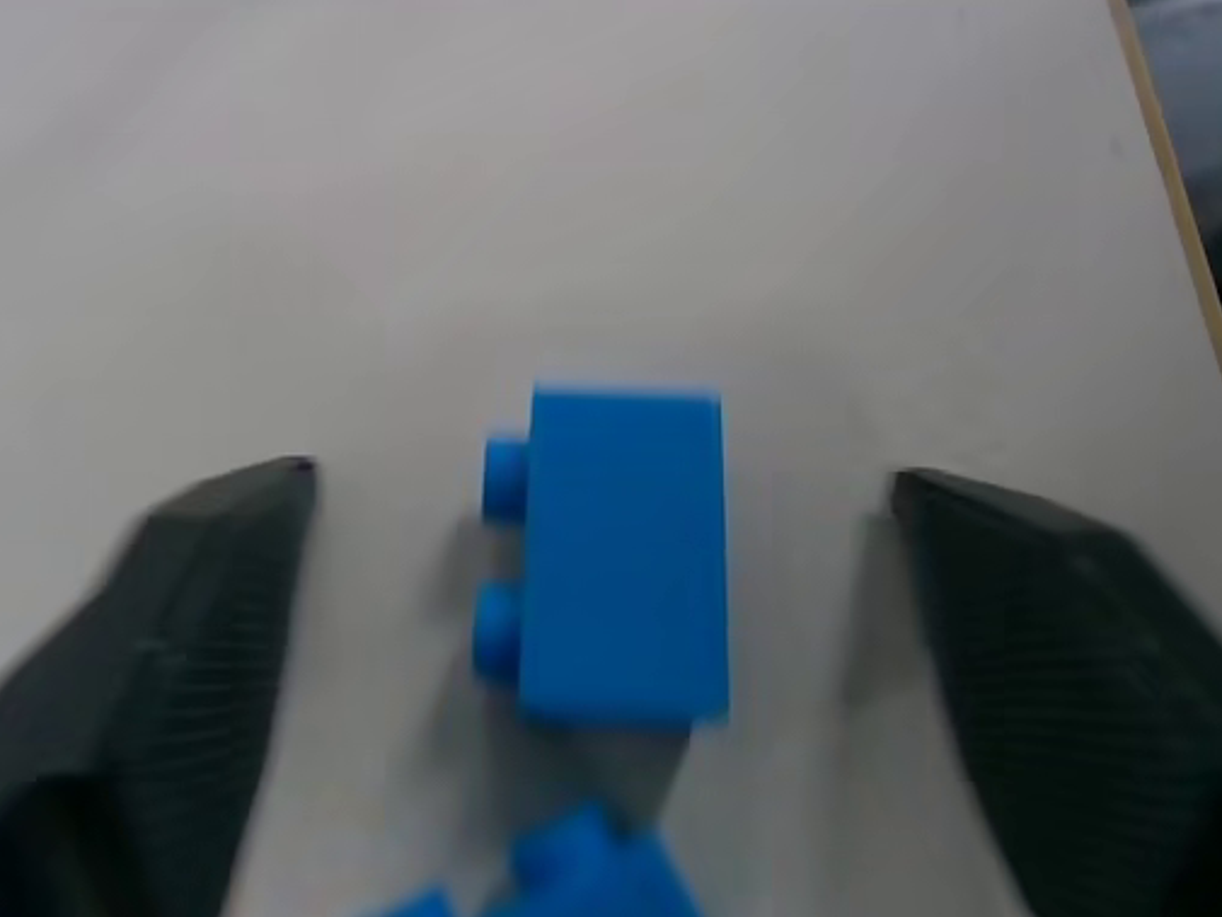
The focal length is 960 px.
I want to know how far the blue block at column 606, row 637 is from the camera.
(A) 83 millimeters
(B) 136 millimeters
A
How long does the blue block at column 606, row 637 measure from end to end?
(A) 30 millimeters
(B) 4 millimeters
(C) 16 millimeters
(D) 8 millimeters
A
Tell me if the blue block at column 606, row 637 would slide into a 7 millimeters opening without touching the sides.
(A) Yes
(B) No
B
